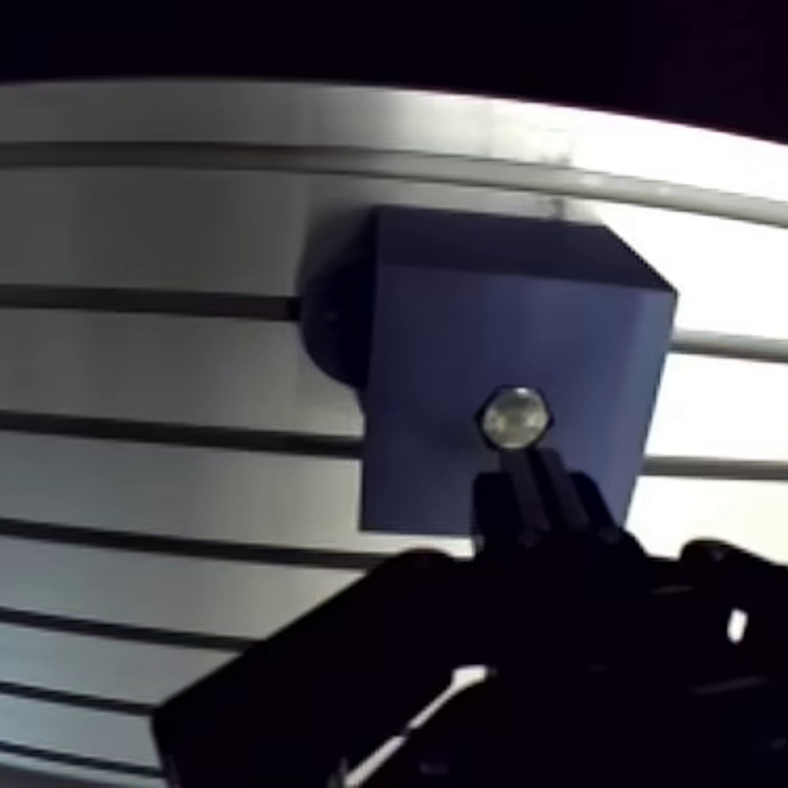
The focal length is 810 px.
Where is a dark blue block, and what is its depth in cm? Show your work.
Location: (522, 302)
Opposite edges: (369, 369), (657, 383)
Apparent size = √((657 − 369)² + (383 − 369)²) = 288 px
Real size ≈ 7.3 cm
Depth = focal length × real size / apparent size = 810 × 7.3 / 288 = 20.5 cm
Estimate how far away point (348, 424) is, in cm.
28.1
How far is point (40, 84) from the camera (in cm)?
22.6
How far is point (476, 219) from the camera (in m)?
0.236
